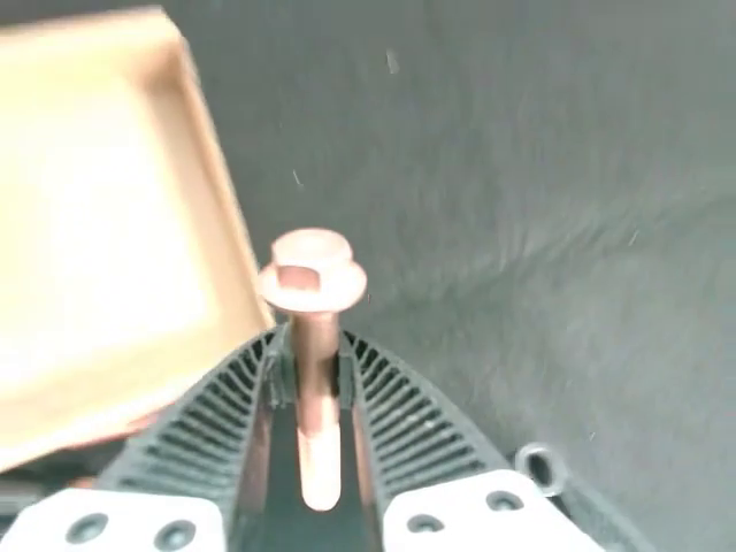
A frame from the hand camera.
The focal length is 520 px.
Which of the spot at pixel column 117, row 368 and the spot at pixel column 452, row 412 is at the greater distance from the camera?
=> The spot at pixel column 117, row 368
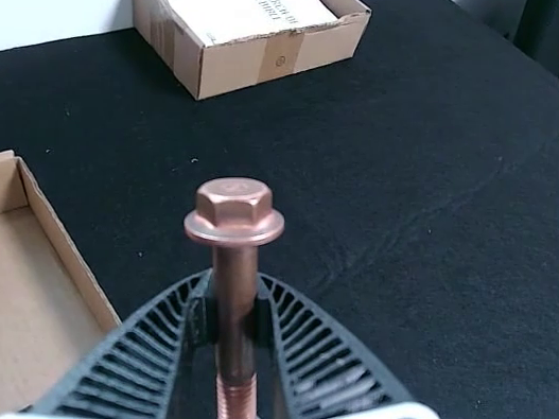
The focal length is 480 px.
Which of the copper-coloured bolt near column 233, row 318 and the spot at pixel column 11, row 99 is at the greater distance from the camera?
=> The spot at pixel column 11, row 99
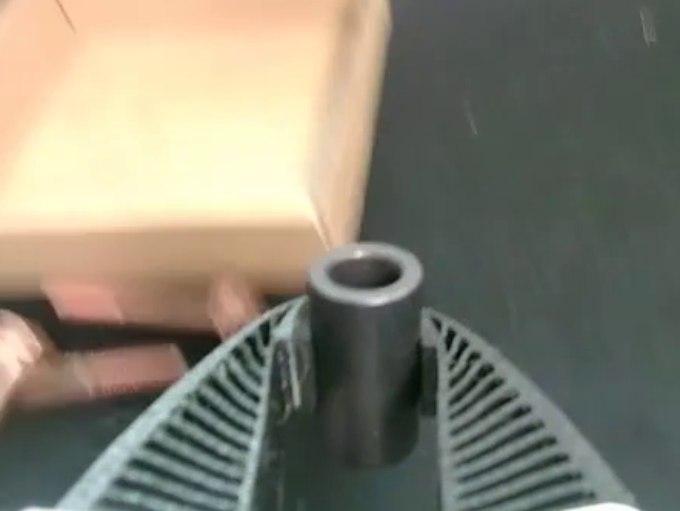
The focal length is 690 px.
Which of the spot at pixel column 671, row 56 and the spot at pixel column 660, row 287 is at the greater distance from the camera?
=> The spot at pixel column 671, row 56
